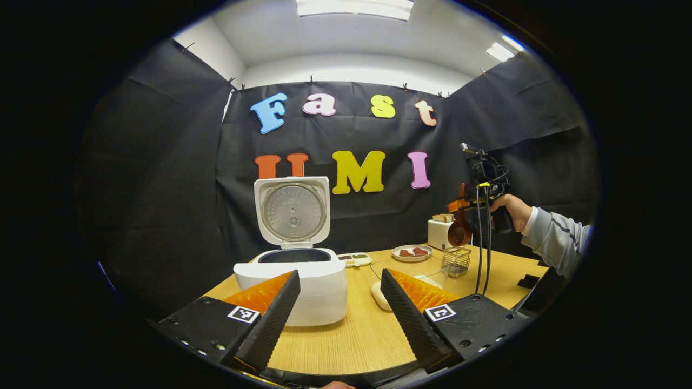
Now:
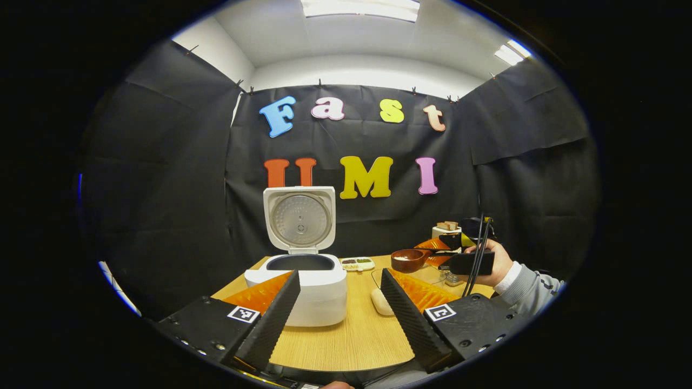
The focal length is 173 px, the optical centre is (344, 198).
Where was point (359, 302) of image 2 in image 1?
[359, 298]
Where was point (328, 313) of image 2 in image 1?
[329, 311]
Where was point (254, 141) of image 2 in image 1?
[245, 137]
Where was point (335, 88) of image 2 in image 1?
[327, 84]
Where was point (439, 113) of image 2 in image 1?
[430, 109]
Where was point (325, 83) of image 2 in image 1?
[316, 80]
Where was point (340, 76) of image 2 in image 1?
[332, 73]
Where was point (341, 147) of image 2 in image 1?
[333, 142]
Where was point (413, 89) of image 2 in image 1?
[404, 86]
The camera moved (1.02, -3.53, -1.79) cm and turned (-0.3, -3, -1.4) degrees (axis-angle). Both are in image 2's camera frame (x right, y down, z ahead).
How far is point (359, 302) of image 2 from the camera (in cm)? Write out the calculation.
Match in image 1: (359, 298)
Lens distortion: too large to triangulate
Depth ≈ 41.4 cm
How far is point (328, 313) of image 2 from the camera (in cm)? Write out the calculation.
Match in image 1: (329, 311)
Lens distortion: too large to triangulate
Depth ≈ 27.6 cm
